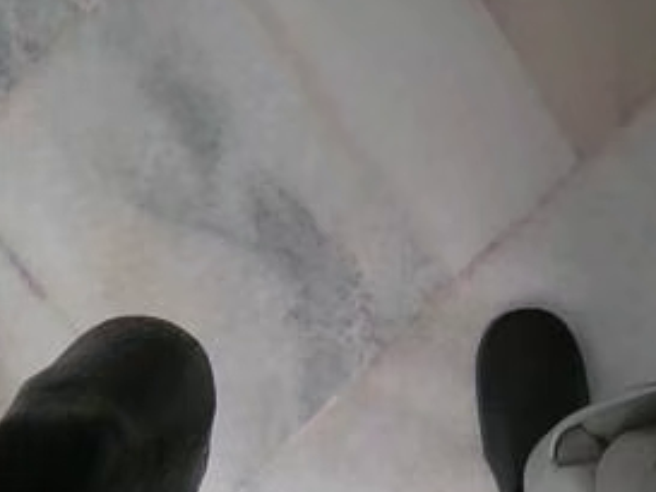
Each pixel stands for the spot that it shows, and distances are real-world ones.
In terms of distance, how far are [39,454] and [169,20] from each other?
586 millimetres

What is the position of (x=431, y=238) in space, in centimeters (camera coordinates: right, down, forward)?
(6.6, -0.4, 61.2)

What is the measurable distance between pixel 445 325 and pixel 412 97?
0.475 feet

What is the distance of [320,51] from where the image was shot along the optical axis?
62.3 centimetres

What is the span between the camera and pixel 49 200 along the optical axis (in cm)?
64.3

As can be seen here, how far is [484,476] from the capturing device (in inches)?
23.79

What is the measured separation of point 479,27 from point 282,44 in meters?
0.124

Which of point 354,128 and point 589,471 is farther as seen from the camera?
point 354,128

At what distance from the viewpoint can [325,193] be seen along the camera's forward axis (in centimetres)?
62.1

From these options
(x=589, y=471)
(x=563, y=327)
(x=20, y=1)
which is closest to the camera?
(x=589, y=471)

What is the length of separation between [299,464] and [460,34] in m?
0.290

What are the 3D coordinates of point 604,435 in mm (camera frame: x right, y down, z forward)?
(92, 63, 312)

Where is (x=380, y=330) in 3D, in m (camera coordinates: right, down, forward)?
(0.035, 0.053, 0.615)

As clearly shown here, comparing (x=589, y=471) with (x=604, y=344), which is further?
(x=604, y=344)

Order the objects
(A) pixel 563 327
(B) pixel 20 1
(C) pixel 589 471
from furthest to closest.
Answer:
1. (B) pixel 20 1
2. (A) pixel 563 327
3. (C) pixel 589 471

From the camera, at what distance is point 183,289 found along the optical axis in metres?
0.631

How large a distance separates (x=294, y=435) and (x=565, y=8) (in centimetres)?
31.9

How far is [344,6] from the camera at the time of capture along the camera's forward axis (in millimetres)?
622

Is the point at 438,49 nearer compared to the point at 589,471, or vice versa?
the point at 589,471

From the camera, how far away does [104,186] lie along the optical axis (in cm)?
63.9

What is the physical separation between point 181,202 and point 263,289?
0.075 meters

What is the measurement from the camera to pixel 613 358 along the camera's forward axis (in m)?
0.595

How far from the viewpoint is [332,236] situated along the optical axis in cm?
62.0
